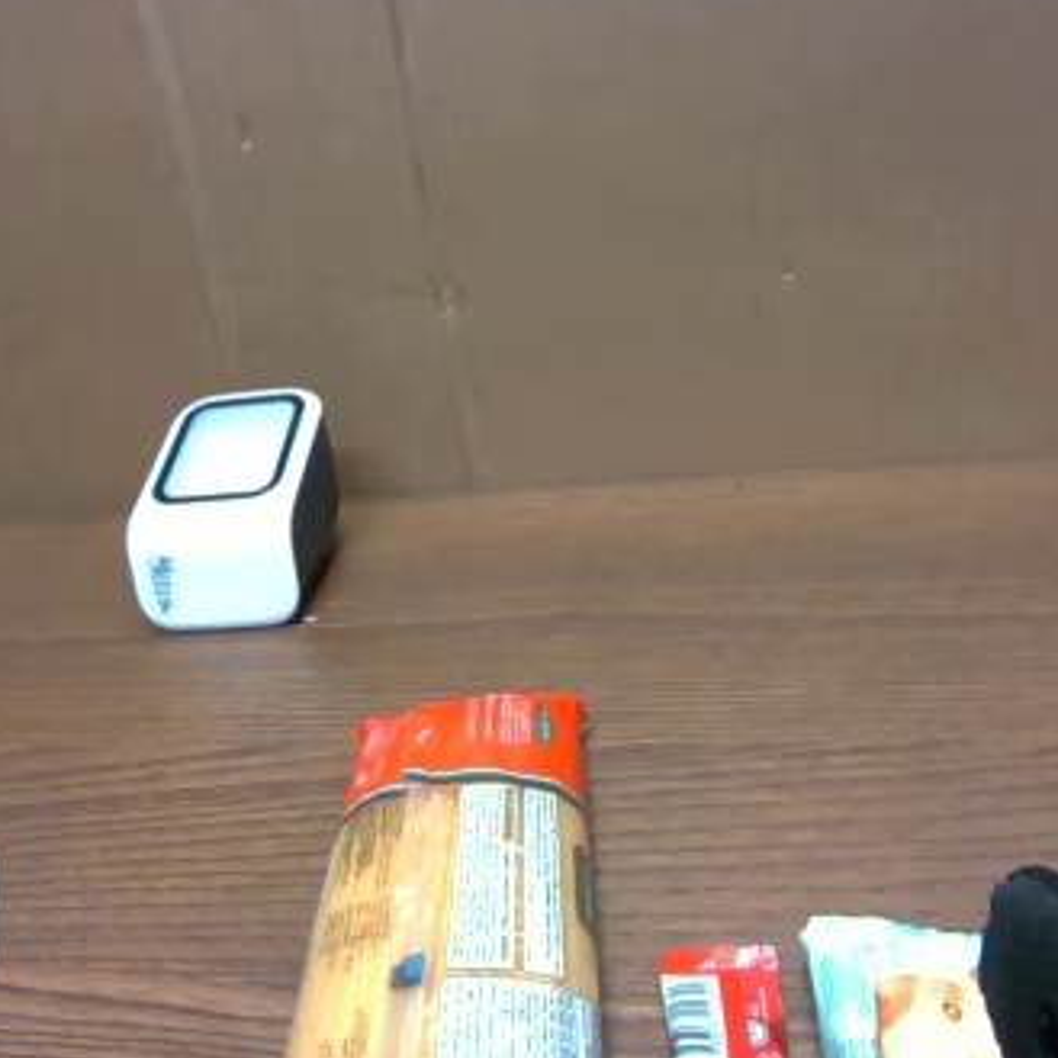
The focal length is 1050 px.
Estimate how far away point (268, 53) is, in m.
0.563
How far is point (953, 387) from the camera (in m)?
0.567
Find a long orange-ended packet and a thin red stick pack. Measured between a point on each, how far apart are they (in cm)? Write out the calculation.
Long orange-ended packet: pixel (445, 1024), depth ≈ 26.3 cm
Thin red stick pack: pixel (725, 988), depth ≈ 28.8 cm
Gap across the image ≈ 7.7 cm
Depth gap = 28.8 − 26.3 = 2.5 cm
Distance = √(gap across the image² + depth gap²) = √(7.7² + 2.5²) = 8.1 cm
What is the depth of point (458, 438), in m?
0.640
